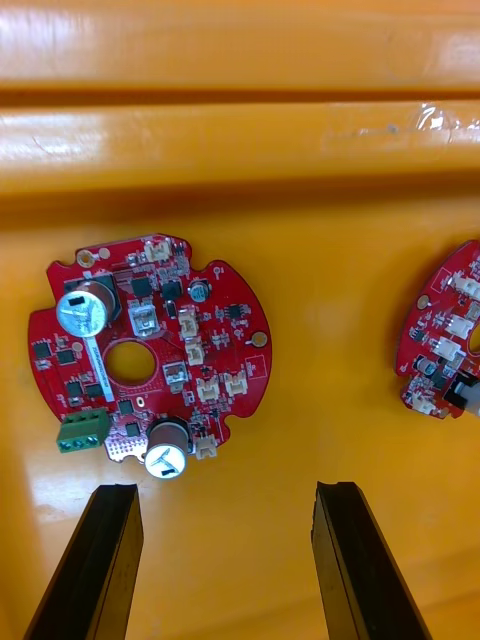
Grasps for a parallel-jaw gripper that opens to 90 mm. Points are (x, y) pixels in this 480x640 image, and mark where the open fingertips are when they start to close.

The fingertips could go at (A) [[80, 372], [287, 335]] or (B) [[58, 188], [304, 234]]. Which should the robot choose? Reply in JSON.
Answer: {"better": "A", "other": "slips"}

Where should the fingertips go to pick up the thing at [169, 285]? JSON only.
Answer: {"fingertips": [[56, 394], [277, 376]]}

